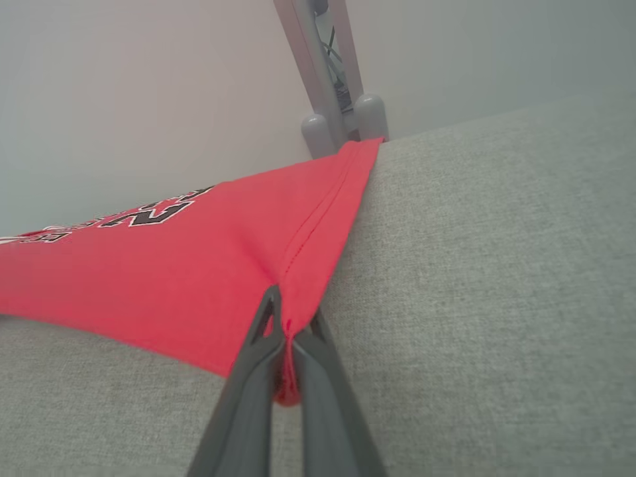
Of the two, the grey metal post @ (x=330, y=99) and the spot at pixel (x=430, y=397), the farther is the grey metal post @ (x=330, y=99).
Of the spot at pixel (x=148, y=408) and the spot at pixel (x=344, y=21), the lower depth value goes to the spot at pixel (x=148, y=408).
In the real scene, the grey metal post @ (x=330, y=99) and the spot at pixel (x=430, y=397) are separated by 42cm, point to point.
